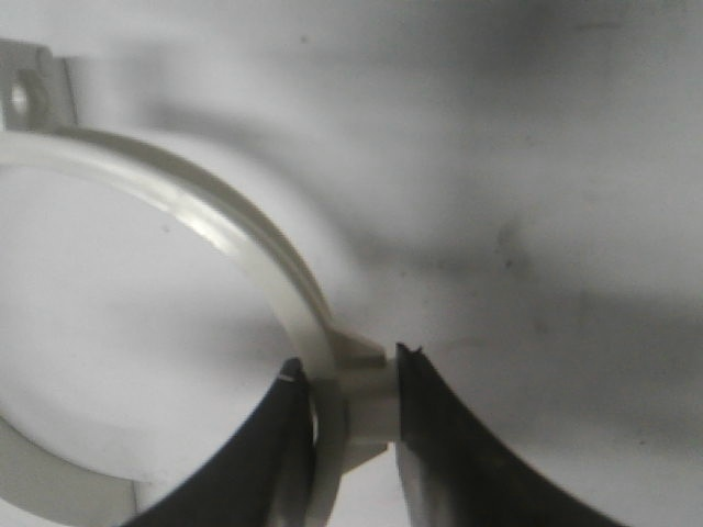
**How far is the surface at 187,66 located from the surface at 482,160?**
0.077 m.

**Along the viewing direction, how far away is the surface at 187,66?**
0.136 m.

**Can you see whether the surface at 36,413 or the surface at 482,160 is farther from the camera?**
The surface at 36,413.

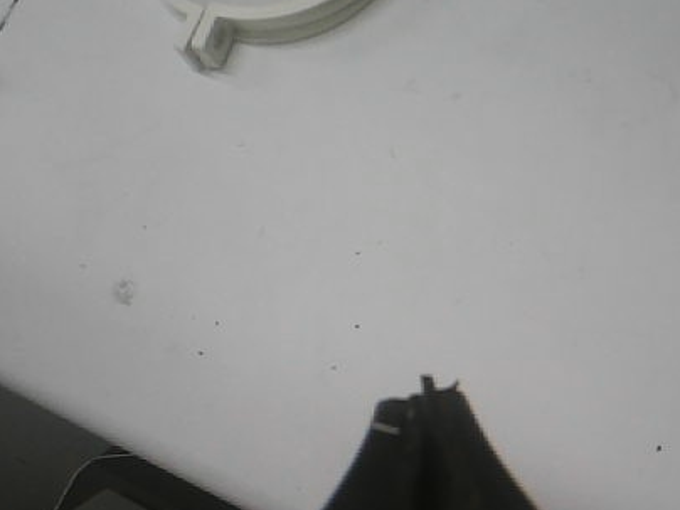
**How far is the surface at 591,320 located from the surface at 280,426?**
0.125 m.

**Along the viewing direction, how far away is the surface at 549,191?**
0.321 m.

**Can you see whether the surface at 90,261 or the surface at 428,470 is farther from the camera?**
The surface at 90,261.

